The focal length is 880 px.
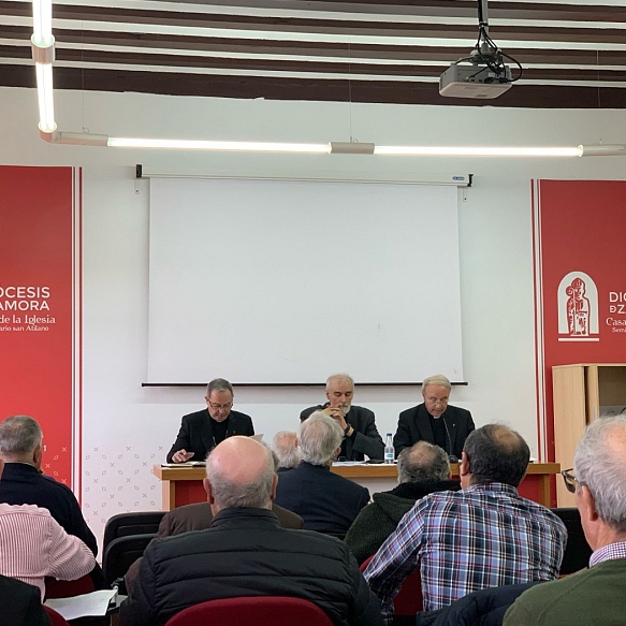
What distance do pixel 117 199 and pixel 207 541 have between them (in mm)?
5682

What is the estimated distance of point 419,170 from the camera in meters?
8.00

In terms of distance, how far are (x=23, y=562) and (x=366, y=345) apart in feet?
17.1

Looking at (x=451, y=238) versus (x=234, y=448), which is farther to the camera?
(x=451, y=238)

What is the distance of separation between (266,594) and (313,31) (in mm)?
5267

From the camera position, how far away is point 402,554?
2667mm

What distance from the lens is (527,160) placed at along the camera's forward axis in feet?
27.0

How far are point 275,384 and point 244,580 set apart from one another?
531cm

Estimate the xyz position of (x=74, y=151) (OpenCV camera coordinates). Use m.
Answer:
(-2.03, -1.37, 7.53)

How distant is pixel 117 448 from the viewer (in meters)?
7.32

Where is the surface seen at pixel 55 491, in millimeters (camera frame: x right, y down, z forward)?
(-1034, 715, 3545)

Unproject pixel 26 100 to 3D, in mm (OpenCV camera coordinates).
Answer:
(-2438, -1808, 7509)

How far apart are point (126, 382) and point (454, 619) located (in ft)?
18.5

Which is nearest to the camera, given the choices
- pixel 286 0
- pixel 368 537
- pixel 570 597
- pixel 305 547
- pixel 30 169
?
pixel 570 597

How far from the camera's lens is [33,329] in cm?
732

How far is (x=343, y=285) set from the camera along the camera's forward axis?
25.3 feet

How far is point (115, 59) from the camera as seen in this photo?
23.8 ft

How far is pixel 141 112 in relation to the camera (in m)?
7.65

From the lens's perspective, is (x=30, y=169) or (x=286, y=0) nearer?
(x=286, y=0)

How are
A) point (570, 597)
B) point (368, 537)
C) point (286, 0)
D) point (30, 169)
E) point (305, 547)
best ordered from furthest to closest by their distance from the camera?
point (30, 169)
point (286, 0)
point (368, 537)
point (305, 547)
point (570, 597)

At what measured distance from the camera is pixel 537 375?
794cm

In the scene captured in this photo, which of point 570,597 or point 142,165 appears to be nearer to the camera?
point 570,597

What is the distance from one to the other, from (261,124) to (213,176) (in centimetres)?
68
